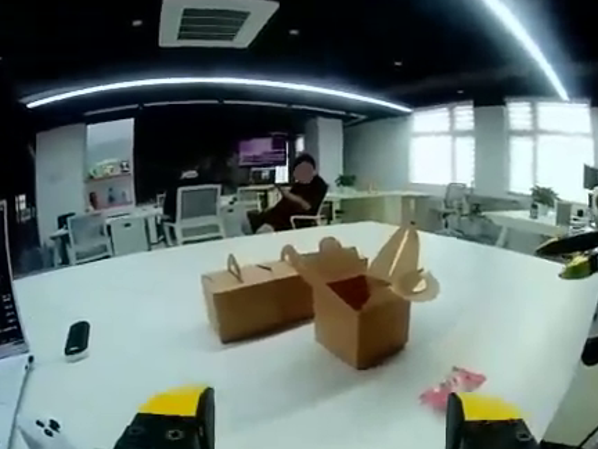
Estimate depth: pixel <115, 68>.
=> About 258.6 cm
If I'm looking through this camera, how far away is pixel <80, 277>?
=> About 72.7 cm
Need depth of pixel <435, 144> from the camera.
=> About 482.2 cm
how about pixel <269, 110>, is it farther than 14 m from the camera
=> No
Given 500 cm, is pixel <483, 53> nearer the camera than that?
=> Yes
